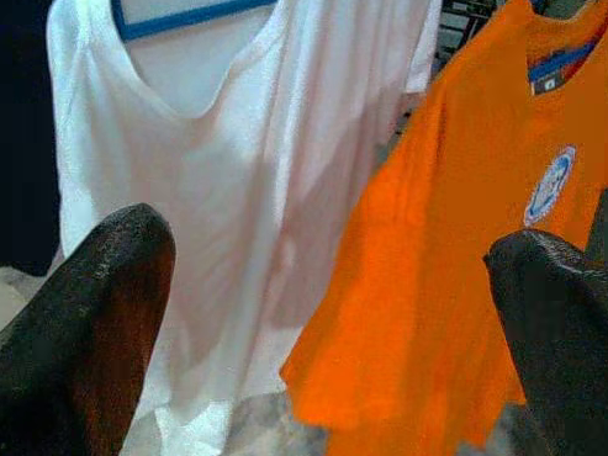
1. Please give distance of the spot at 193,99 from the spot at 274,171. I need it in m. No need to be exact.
0.11 meters
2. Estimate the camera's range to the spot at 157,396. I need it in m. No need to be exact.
0.47 meters
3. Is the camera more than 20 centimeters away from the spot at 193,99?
yes
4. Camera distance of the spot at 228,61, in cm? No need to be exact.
37 centimeters
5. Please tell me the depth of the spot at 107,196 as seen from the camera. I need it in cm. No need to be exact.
34 centimeters
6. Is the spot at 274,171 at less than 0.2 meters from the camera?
no
